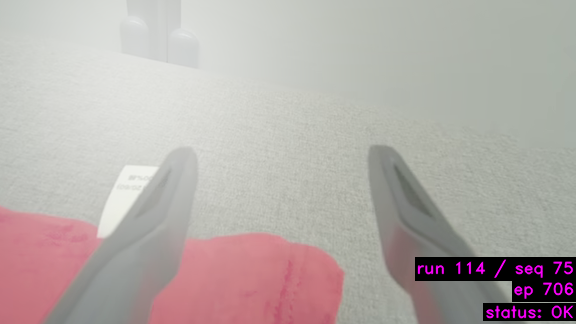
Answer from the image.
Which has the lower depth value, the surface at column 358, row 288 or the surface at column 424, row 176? The surface at column 358, row 288
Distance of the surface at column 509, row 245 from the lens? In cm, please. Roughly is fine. 20cm
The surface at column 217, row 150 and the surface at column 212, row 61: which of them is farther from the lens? The surface at column 212, row 61
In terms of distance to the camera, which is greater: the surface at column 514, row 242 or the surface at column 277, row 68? The surface at column 277, row 68
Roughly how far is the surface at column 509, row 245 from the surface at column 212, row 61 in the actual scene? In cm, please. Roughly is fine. 46cm
